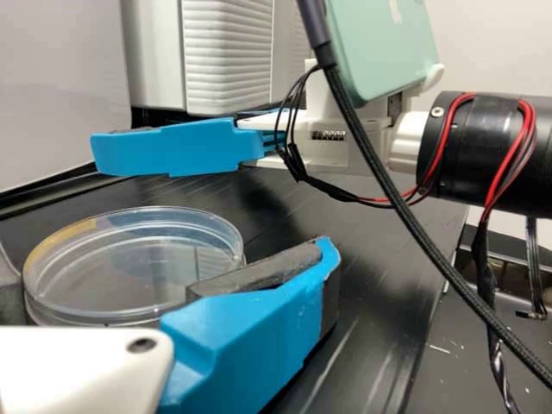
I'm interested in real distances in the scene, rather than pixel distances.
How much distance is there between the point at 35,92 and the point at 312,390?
0.912ft

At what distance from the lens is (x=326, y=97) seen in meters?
0.219

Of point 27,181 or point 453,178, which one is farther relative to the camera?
point 27,181

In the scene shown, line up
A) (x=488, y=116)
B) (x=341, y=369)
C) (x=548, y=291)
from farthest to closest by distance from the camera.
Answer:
(x=548, y=291)
(x=488, y=116)
(x=341, y=369)

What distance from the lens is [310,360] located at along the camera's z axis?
0.486ft

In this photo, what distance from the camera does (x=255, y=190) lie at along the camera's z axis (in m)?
0.321

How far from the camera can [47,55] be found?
285 mm

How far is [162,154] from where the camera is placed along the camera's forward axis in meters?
0.244

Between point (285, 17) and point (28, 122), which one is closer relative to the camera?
point (28, 122)

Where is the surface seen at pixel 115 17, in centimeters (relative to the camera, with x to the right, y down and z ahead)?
(-13.5, -15.9, 33.4)

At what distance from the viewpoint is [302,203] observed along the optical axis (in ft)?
0.966

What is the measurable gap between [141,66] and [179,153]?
18.5 centimetres

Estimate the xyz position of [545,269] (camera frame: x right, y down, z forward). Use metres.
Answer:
(0.311, 0.075, 0.444)

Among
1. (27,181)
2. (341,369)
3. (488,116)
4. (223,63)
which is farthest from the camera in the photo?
(223,63)

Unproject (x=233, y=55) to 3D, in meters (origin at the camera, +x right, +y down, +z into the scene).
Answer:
(-0.039, -0.146, 0.383)

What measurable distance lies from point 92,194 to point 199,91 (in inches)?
5.92

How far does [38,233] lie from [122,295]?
0.103 meters

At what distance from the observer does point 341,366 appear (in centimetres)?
14.6

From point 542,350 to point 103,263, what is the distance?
42.2 cm

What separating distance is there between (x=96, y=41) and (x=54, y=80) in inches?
2.05

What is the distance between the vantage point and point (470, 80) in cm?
59.0

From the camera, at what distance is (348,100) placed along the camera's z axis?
0.138 meters

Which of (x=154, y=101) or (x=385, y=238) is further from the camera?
(x=154, y=101)
